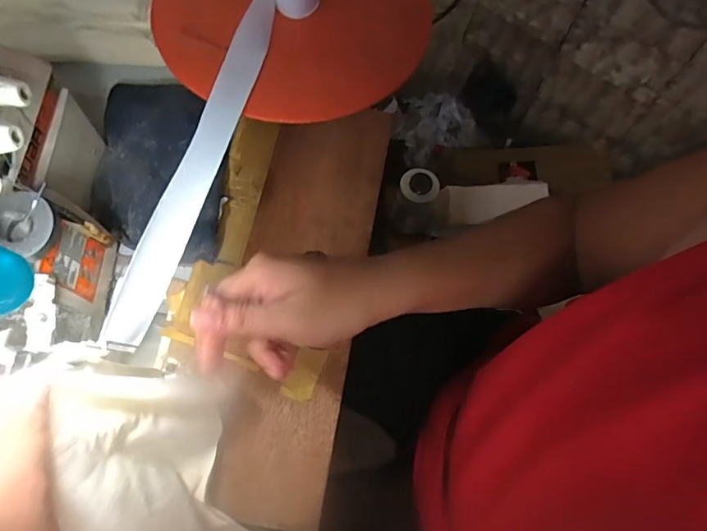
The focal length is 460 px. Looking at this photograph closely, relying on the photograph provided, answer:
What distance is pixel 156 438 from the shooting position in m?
0.314

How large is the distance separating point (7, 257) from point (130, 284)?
0.341 feet

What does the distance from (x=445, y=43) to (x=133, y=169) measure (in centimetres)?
85.4

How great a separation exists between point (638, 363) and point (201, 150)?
12.39 inches

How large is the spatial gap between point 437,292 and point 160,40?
1.022 ft

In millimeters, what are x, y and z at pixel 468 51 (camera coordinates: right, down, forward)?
(262, -487, 1053)

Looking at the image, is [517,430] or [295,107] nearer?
[517,430]

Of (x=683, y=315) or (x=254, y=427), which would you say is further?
(x=254, y=427)

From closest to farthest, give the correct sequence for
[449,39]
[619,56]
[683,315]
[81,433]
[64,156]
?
1. [683,315]
2. [81,433]
3. [64,156]
4. [619,56]
5. [449,39]

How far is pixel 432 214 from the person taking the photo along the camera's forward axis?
708 mm

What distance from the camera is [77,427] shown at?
26.8cm

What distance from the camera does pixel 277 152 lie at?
1.534 ft

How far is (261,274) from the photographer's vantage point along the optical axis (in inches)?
11.31

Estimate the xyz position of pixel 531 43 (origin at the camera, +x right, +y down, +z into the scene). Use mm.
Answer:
(362, -452, 941)

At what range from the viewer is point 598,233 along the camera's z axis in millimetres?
363

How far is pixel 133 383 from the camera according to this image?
0.293m

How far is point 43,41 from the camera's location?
0.458 m

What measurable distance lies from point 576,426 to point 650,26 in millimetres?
797

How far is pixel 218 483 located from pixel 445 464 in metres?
0.194

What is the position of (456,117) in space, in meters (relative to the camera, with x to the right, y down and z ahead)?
(0.250, -0.360, 1.129)

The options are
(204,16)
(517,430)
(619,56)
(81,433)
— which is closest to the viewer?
(81,433)

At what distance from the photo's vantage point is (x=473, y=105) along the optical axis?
44.52 inches
